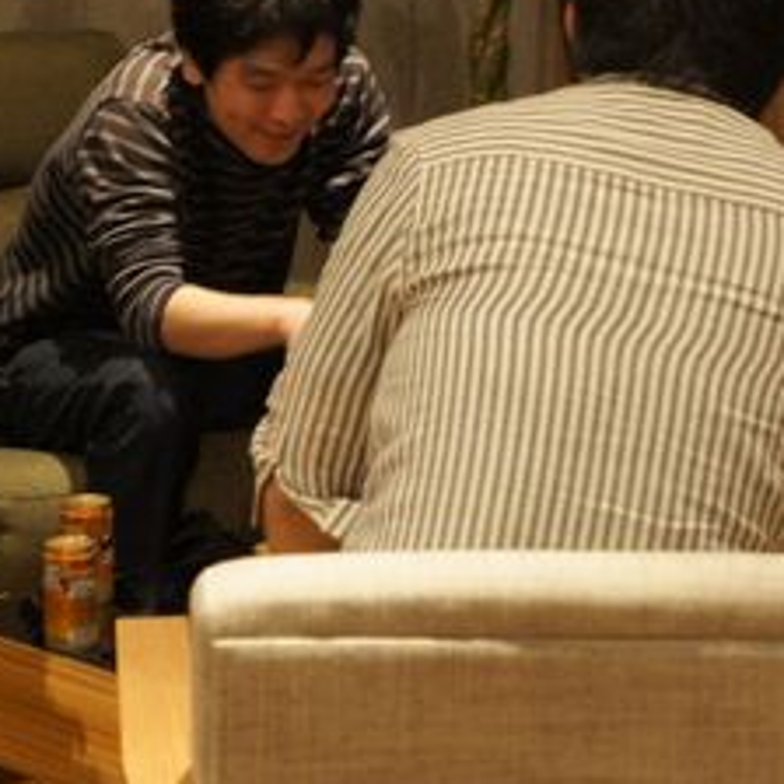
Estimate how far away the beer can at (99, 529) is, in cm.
479.3
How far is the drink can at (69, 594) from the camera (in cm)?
461.7
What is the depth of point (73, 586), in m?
4.590
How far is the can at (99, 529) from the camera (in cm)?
479.3
